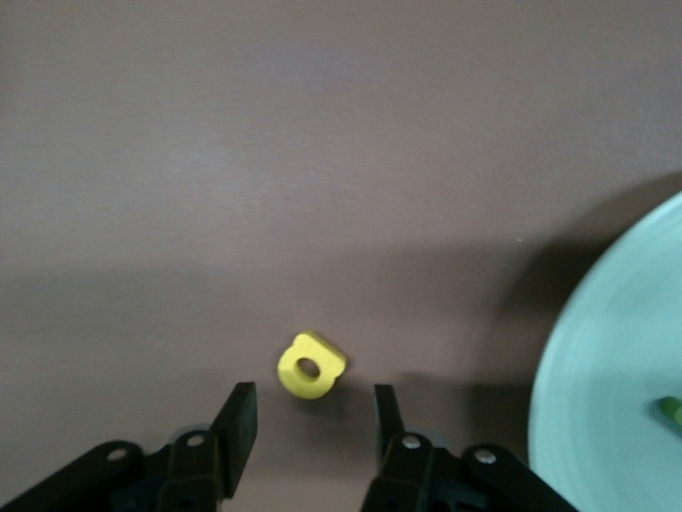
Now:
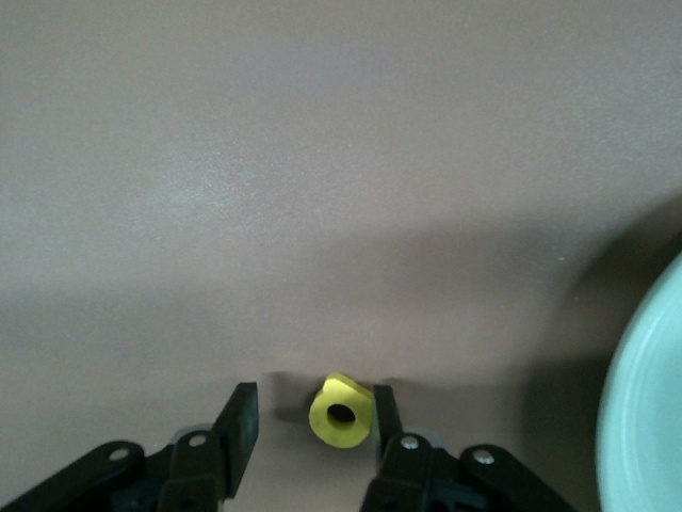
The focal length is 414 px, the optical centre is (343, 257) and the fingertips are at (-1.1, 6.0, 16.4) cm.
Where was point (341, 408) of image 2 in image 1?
[309, 362]
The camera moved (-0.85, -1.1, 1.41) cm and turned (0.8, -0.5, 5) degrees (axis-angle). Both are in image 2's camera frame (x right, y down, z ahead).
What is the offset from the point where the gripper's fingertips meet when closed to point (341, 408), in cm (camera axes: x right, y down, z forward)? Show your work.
Match in image 1: (309, 362)
Lens distortion: small
With the camera's turn undone = (309, 362) rotated by (-0.8, 0.5, -5) degrees = (322, 371)
Parallax in y = 371 - 408 = -37 px
Pixels from centre = 371 - 257 = 114 px
Depth = (focal length * move down - pixels from centre * move ahead) / parallax = (414 * (-1.1) - 114 * 1.41) / (-37) = (-455.4 - 160.74) / (-37) = -616.14 / (-37) = 16.7 cm
Right of the camera = (x - centre x) * depth / focal length = (341 - 343) * 16.7 / 414 = -0.1 cm
Down from the camera = (y - centre y) * depth / focal length = (408 - 257) * 16.7 / 414 = 6.1 cm
From the fingertips = (right, down, depth) - fingertips = (-0.1, 6.1, 16.7) - (-1.1, 6.0, 16.4) = (1.0, 0.1, 0.3) cm
Between the fingers? yes
